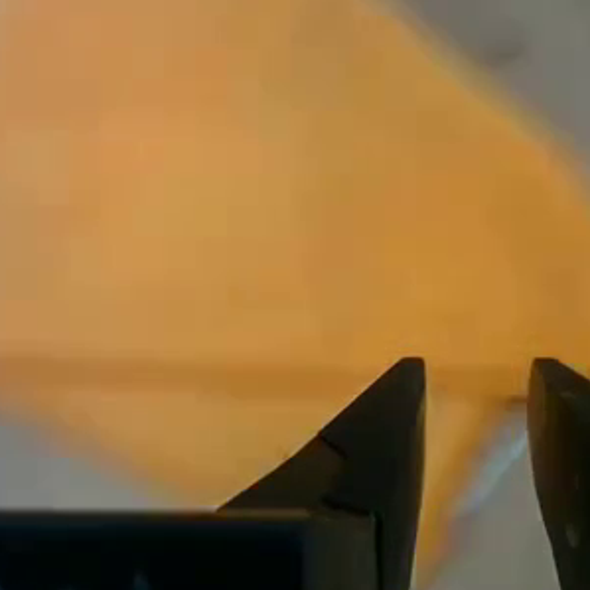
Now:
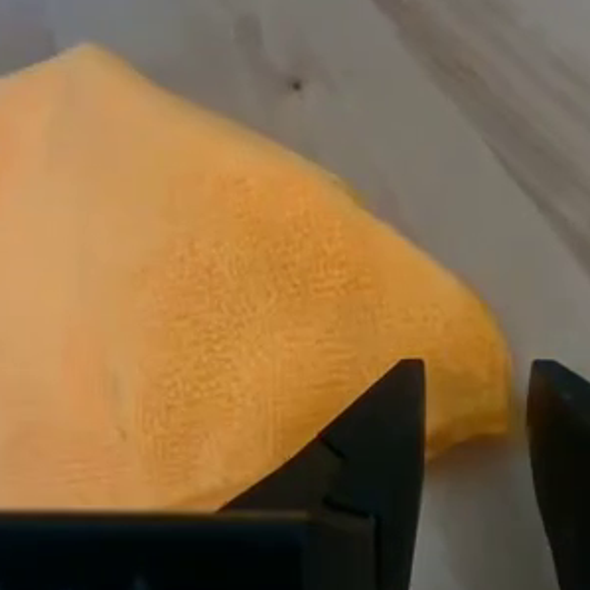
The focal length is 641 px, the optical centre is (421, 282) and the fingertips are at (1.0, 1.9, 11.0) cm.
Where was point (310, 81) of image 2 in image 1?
[528, 59]
